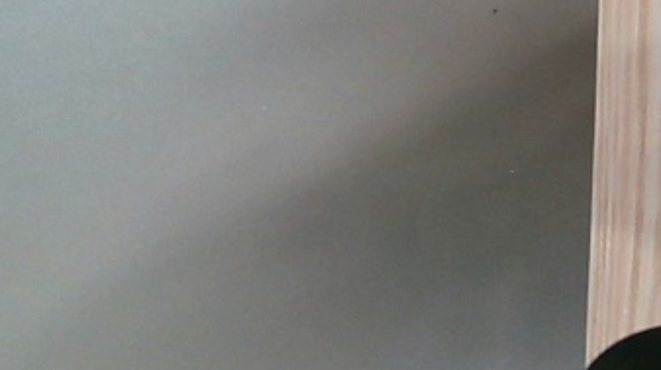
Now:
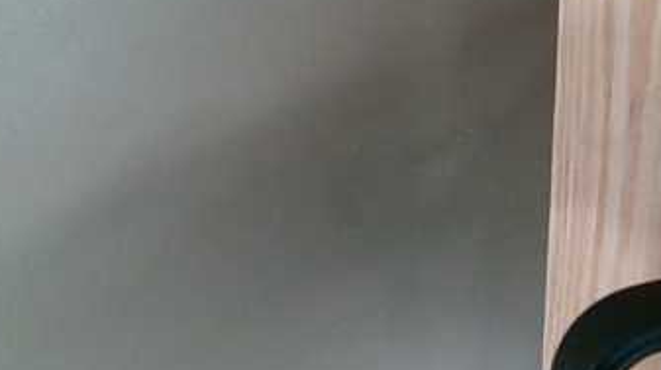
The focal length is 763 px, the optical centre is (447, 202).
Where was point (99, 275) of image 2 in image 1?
[150, 308]
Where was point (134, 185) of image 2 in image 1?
[184, 222]
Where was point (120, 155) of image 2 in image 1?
[171, 194]
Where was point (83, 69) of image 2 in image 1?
[137, 113]
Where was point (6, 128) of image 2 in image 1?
[67, 168]
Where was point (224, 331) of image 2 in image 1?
[269, 366]
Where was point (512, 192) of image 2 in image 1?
[557, 234]
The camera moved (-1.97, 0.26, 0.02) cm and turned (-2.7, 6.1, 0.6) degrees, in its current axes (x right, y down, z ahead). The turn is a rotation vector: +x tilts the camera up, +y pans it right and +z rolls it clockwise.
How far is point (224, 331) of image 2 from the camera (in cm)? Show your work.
Same point in image 1: (269, 366)
Lens distortion: small
Without the rotation = (269, 366) rotated by (2.7, -6.1, -0.6) degrees = (185, 336)
Shift in x = 185 - 224 = -39 px
Pixels from centre = 185 - 447 = -262 px
Depth = (focal length · move right - pixels from centre · move ahead) / shift = (763 · (-1.97) - (-262) · 0.02) / (-39) = (-1503.11 - (-5.24)) / (-39) = -1497.87 / (-39) = 38.4 cm
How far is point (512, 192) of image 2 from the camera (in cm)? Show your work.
Same point in image 1: (557, 234)
Lens distortion: small
Without the rotation = (557, 234) rotated by (2.7, -6.1, -0.6) degrees = (475, 197)
Shift in x = 475 - 512 = -37 px
Pixels from centre = 475 - 447 = 28 px
Depth = (focal length · move right - pixels from centre · move ahead) / shift = (763 · (-1.97) - 28 · 0.02) / (-37) = (-1503.11 - 0.56) / (-37) = -1503.67 / (-37) = 40.6 cm
